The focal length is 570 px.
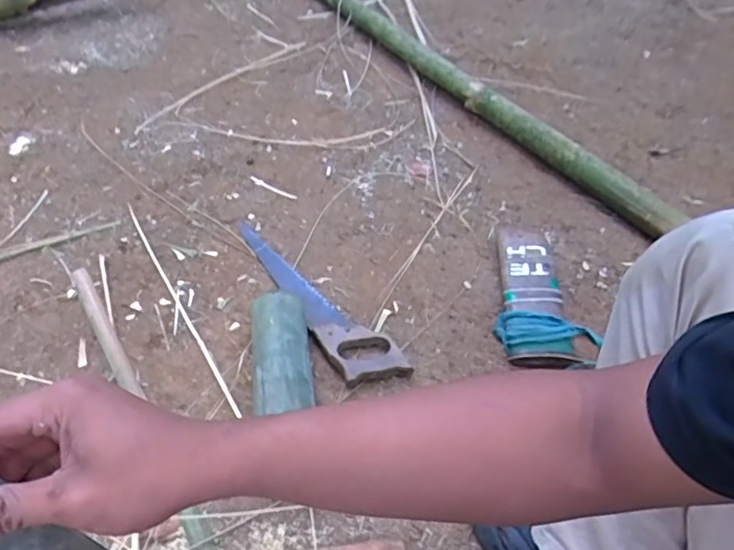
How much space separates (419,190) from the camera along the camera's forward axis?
113.5 cm

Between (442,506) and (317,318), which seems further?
(317,318)

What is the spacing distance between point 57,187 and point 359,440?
105.7 cm

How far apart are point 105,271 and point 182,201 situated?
218mm

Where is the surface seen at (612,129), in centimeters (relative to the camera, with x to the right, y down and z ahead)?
(50.5, -29.9, 125.6)

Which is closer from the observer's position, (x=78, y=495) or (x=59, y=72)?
(x=78, y=495)

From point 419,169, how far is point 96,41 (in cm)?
101.7

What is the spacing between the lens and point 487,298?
951 millimetres

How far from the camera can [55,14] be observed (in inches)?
65.81

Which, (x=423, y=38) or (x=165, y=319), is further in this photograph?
(x=423, y=38)

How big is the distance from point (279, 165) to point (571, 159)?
567mm

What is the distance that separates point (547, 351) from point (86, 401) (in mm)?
708

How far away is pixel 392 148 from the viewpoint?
123.8 cm

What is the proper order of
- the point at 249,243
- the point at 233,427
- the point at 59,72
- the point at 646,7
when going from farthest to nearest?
the point at 646,7 → the point at 59,72 → the point at 249,243 → the point at 233,427

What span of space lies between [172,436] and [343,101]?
4.000 feet

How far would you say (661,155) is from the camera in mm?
1220

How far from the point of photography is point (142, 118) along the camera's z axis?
1304 millimetres

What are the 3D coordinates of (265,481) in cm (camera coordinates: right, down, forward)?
(-5.3, 10.8, 29.1)

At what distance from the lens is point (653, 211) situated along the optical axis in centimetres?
100.4

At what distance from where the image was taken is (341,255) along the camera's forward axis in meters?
1.021

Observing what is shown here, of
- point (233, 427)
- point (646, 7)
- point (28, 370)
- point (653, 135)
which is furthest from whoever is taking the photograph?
point (646, 7)

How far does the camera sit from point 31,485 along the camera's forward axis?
26.0 cm

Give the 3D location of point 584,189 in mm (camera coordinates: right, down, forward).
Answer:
(397, -155, 1106)
